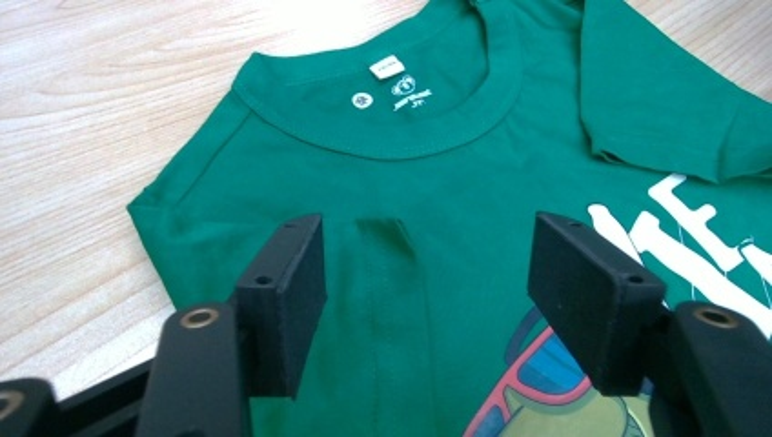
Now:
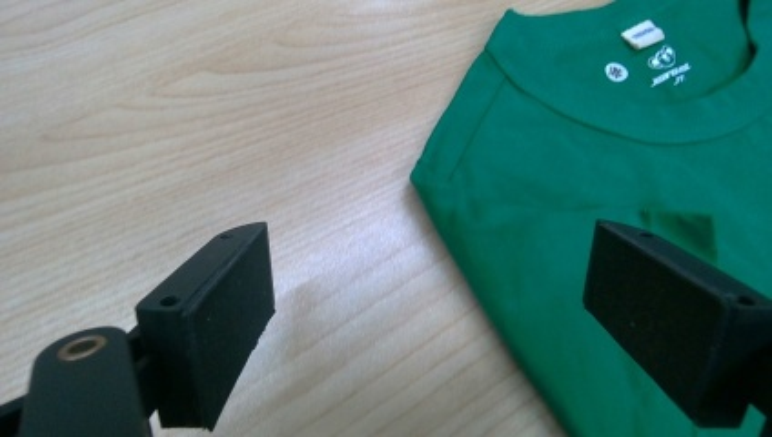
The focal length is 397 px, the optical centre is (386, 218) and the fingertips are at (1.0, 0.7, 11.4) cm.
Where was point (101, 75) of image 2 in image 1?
out of view
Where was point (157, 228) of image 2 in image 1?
out of view
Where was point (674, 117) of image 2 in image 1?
[407, 136]
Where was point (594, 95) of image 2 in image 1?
[336, 121]
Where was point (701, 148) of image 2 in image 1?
[430, 161]
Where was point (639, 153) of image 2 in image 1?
[370, 169]
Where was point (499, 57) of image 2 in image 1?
[243, 94]
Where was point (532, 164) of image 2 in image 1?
[262, 185]
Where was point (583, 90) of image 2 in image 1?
[326, 117]
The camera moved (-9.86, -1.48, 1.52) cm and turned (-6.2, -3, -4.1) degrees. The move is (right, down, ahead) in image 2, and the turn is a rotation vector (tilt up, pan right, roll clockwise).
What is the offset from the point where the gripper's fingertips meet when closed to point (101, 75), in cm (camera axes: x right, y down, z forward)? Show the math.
Match in image 1: out of view, so can't triangulate
Depth by eye ≈ 15.3 cm
Right of the camera ≈ -11.2 cm
Down from the camera ≈ -5.6 cm
Offset = (right, down, depth) - fingertips = (-11.2, -5.6, 15.3) - (1.0, 0.7, 11.4) = (-12.2, -6.3, 3.9) cm
Between the fingers? no
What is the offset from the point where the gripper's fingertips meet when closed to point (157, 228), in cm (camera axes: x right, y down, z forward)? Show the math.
Match in image 1: out of view, so can't triangulate
Depth by eye ≈ 13.6 cm
Right of the camera = (x - centre x) · depth / focal length = (157 - 386) · 13.6 / 397 = -7.8 cm
Down from the camera = (y - centre y) · depth / focal length = (228 - 218) · 13.6 / 397 = 0.3 cm
Offset = (right, down, depth) - fingertips = (-7.8, 0.3, 13.6) - (1.0, 0.7, 11.4) = (-8.8, -0.4, 2.2) cm
Between the fingers? no
